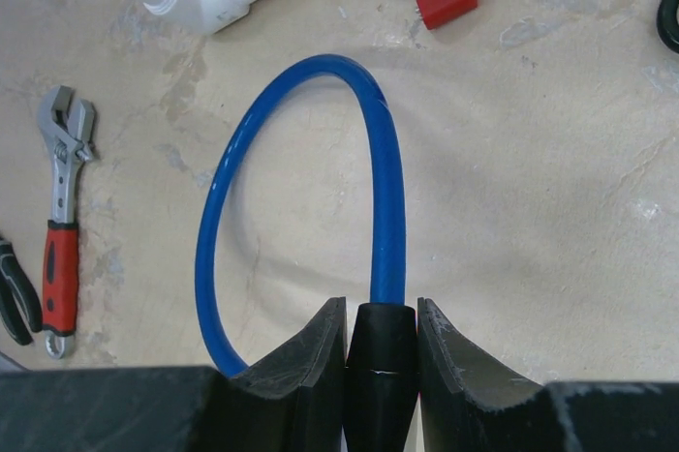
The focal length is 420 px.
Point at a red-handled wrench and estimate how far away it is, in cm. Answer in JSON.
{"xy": [63, 116], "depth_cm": 38.5}
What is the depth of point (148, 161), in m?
0.35
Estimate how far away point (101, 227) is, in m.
0.38
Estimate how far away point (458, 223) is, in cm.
24.5
